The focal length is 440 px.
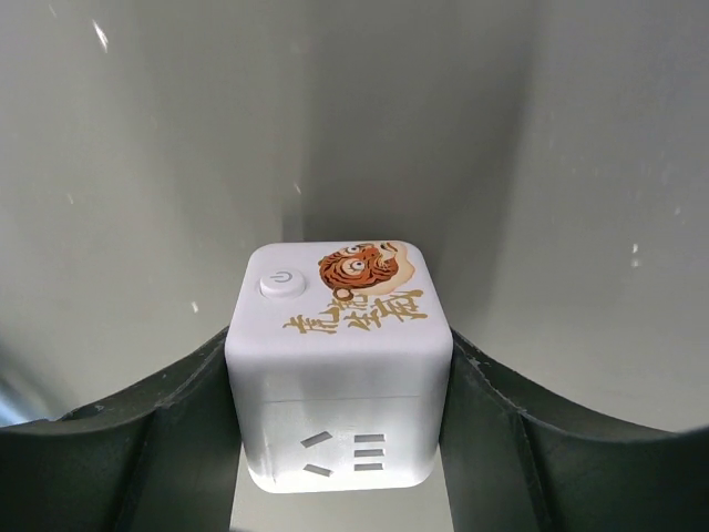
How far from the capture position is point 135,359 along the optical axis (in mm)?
224

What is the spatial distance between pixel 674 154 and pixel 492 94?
51 mm

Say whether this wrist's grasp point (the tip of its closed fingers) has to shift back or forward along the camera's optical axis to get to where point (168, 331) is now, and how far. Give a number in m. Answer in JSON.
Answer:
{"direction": "forward", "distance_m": 0.056}

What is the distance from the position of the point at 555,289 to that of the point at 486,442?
0.079m

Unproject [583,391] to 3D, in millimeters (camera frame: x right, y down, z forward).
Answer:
(88, 47, 165)

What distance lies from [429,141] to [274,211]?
0.197 ft

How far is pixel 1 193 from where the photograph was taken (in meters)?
0.184

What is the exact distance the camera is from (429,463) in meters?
0.123

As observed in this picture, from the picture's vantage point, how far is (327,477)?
0.395ft

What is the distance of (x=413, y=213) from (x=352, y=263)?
0.030m

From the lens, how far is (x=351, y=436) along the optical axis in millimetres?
113

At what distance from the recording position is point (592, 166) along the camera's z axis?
0.122 m

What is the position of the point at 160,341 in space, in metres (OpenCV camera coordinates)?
(-0.095, 0.035, 0.211)

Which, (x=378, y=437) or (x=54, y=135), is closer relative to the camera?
(x=378, y=437)

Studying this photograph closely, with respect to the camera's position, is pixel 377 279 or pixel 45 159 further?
pixel 45 159

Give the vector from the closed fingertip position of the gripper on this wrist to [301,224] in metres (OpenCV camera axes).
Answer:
(-0.015, -0.036, 0.007)

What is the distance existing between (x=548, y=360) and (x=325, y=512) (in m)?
0.175

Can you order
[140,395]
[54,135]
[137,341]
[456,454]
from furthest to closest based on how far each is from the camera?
[137,341]
[54,135]
[456,454]
[140,395]

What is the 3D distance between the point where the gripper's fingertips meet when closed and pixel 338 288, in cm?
3.4

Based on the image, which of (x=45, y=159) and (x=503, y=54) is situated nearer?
(x=503, y=54)

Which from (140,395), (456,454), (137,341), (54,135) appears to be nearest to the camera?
(140,395)

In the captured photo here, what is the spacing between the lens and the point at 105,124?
0.154 m

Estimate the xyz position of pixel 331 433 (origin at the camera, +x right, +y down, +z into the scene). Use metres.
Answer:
(-0.006, 0.043, 0.113)

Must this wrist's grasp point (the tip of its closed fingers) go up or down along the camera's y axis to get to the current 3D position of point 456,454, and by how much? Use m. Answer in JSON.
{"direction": "down", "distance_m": 0.026}

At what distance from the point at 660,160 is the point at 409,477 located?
0.112 m

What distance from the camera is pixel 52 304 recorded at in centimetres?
21.7

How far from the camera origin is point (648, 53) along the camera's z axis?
0.347 ft
